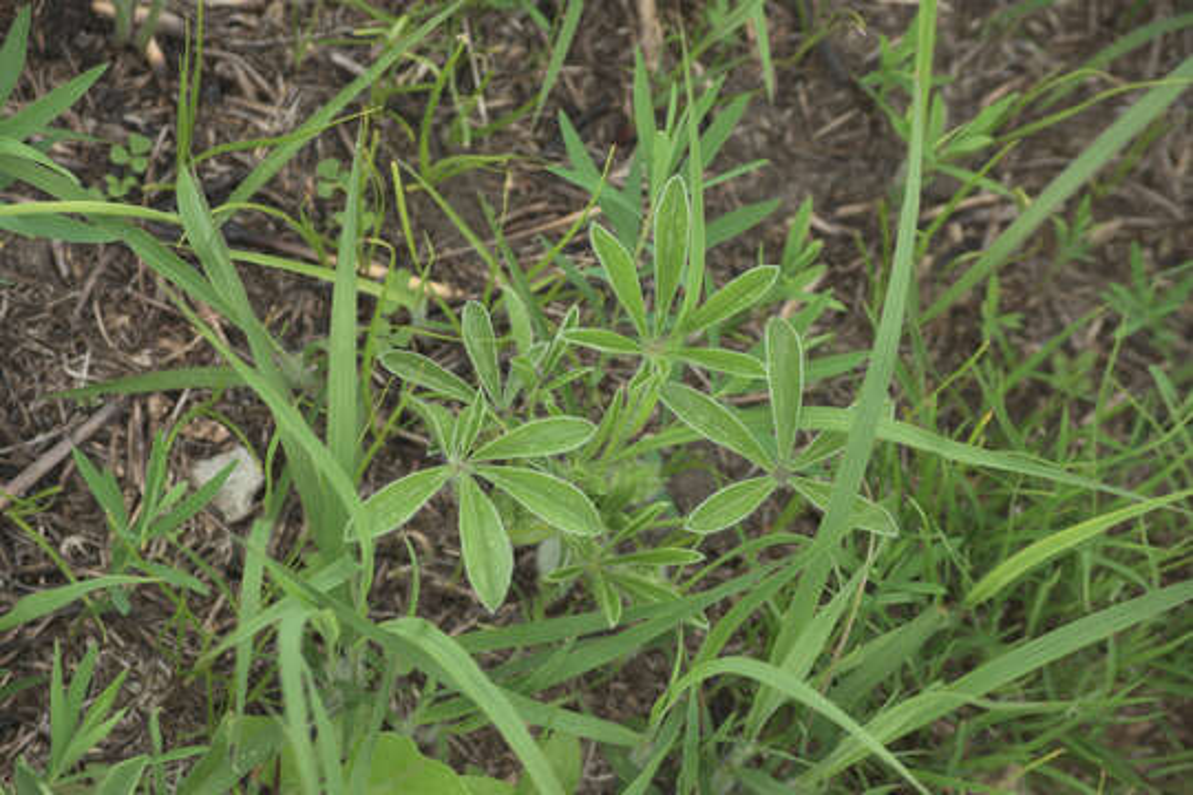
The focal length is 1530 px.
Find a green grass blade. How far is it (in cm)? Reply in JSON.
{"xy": [345, 332], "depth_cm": 38.5}
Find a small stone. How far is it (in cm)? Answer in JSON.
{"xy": [233, 484], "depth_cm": 44.9}
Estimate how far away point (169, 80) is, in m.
0.474
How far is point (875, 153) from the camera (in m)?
0.553
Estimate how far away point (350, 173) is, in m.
0.476
